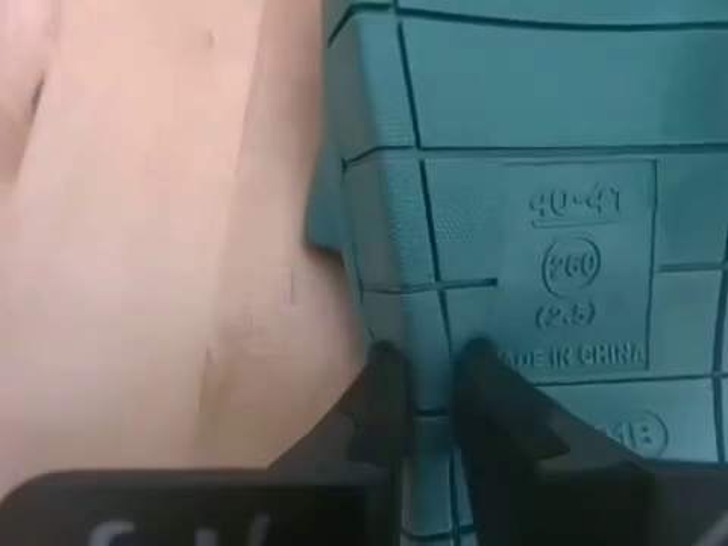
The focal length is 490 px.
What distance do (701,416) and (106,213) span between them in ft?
0.447

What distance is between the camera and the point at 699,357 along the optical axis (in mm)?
103

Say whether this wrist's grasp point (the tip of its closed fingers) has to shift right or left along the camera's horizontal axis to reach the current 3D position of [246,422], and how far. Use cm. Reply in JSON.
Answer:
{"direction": "left", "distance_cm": 4.0}

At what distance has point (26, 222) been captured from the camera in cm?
10.4

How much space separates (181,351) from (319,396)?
0.031m

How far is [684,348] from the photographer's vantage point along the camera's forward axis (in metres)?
0.103

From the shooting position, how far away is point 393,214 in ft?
0.315

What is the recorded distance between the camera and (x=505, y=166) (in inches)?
3.82

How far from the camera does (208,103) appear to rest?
0.117m

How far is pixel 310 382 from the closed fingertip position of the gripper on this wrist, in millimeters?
28

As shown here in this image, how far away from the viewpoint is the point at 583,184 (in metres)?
0.098

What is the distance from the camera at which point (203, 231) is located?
0.111 m

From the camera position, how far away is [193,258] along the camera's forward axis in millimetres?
110

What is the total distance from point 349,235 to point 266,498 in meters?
0.076

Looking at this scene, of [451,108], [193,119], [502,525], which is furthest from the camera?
[193,119]

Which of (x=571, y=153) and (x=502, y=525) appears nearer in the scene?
(x=502, y=525)

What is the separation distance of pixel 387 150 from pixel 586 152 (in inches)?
1.59

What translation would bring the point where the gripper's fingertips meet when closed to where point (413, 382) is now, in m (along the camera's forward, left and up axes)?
(-0.011, 0.005, -0.003)

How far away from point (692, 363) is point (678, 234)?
0.028 metres

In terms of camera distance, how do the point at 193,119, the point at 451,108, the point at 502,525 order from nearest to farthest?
the point at 502,525
the point at 451,108
the point at 193,119

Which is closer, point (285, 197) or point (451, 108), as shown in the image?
point (451, 108)

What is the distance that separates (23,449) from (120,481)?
8.0 cm

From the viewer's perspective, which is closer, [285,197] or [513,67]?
[513,67]

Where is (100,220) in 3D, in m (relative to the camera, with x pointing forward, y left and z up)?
(0.107, 0.056, 0.011)

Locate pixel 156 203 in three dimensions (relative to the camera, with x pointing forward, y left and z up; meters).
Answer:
(0.110, 0.045, 0.015)

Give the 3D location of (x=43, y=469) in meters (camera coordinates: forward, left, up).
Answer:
(0.096, 0.062, -0.038)

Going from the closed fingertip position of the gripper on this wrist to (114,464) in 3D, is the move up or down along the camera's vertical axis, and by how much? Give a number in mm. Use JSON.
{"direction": "down", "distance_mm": 19}
